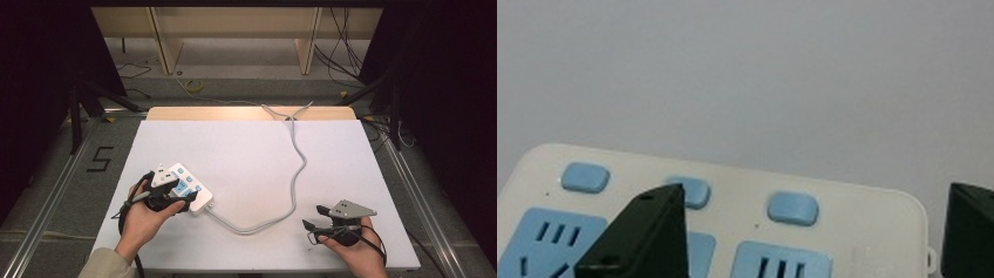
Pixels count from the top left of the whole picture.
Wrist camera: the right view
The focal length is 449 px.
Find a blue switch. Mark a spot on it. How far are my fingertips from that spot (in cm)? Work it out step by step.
Where the fingertips would meet: pixel (817, 213), depth: about 11.4 cm
Blue switch: pixel (792, 207), depth: about 16.8 cm
Forward = object depth - fingertip depth = 16.8 - 11.4 = 5.4 cm
Right of the fingertips: about -0.5 cm
Down from the fingertips: about 0.1 cm
Total distance = sqrt(forward^2 + right^2 + down^2) = sqrt(5.4^2 + (-0.5)^2 + 0.1^2) = 5.4 cm
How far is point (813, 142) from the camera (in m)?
0.223
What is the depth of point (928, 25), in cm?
26.7
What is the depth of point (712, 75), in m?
0.249
